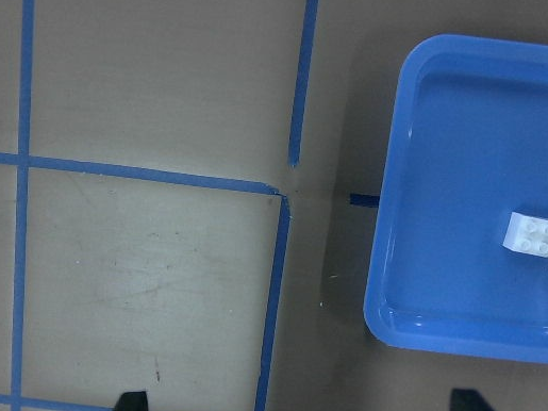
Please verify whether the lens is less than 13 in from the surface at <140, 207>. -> no
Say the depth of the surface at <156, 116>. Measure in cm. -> I'd say 43.7 cm.
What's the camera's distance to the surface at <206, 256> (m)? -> The camera is 0.457 m from the surface at <206, 256>.
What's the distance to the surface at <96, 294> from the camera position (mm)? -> The surface at <96, 294> sits about 463 mm away.
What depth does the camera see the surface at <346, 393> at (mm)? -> I'd estimate 478 mm.
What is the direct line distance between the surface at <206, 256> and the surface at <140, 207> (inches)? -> Somewhere around 3.0 in.
